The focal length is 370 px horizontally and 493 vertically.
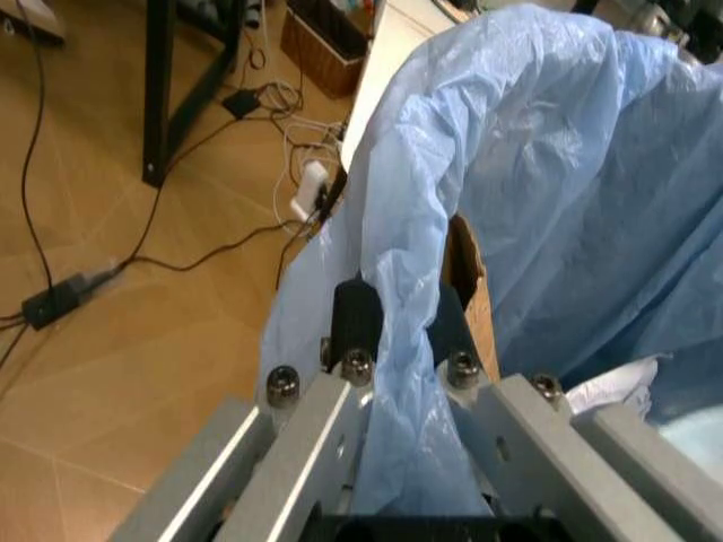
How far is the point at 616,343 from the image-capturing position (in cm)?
20.0

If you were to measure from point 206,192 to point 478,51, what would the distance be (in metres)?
1.290

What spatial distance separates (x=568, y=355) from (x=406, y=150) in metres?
0.177

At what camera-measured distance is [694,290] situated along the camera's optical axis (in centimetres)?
17.2

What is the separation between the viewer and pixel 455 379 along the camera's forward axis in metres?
0.092

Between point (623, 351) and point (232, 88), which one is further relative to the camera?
point (232, 88)

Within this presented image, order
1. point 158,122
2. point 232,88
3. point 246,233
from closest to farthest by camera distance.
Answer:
1. point 158,122
2. point 246,233
3. point 232,88

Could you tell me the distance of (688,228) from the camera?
0.168m

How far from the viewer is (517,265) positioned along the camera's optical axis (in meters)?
0.188

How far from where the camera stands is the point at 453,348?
0.102m

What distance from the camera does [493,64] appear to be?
0.116 metres

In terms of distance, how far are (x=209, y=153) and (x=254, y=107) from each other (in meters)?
0.339

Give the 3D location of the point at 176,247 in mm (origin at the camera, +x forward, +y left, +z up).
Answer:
(1105, 556, 62)

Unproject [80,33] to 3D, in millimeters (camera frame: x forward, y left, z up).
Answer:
(1384, 1068, 694)

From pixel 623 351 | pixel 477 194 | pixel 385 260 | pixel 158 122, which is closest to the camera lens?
pixel 385 260

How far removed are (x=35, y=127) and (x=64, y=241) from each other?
0.326 metres

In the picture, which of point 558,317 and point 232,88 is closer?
point 558,317

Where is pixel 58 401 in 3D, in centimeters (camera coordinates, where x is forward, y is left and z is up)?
(79.2, 65.9, -20.6)

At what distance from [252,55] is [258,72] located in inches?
4.47

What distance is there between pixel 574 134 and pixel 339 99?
77.33 inches

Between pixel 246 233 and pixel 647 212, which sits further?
pixel 246 233

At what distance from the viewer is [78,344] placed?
861 millimetres

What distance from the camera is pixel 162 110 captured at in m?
1.038
